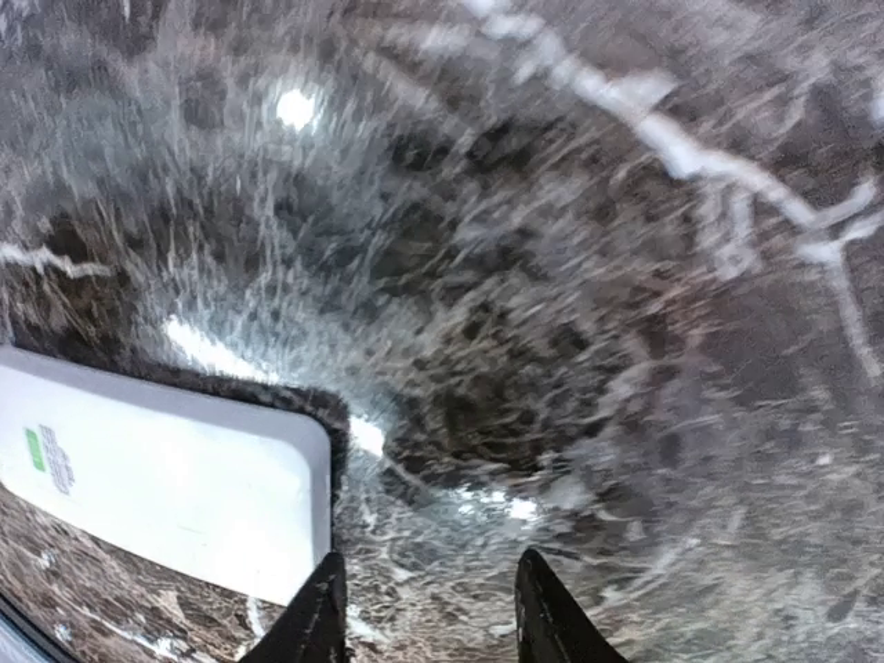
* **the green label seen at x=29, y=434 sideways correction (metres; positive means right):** -0.127
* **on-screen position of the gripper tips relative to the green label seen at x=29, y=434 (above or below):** below
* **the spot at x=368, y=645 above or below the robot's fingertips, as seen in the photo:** below
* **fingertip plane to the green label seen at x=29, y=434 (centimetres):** 2.4
